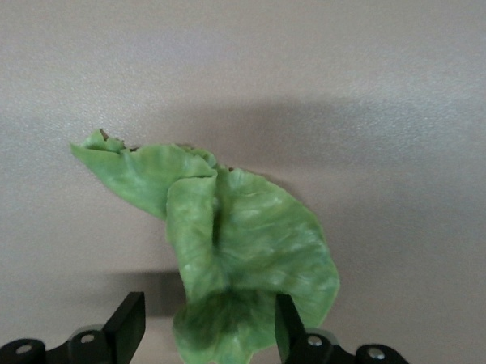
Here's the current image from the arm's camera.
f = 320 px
The side-to-side move that centers the gripper on the dark green lettuce is 2.0 cm right.
In the eye-in-hand camera, the up/down gap between the gripper's aim and the dark green lettuce is 4.1 cm up.
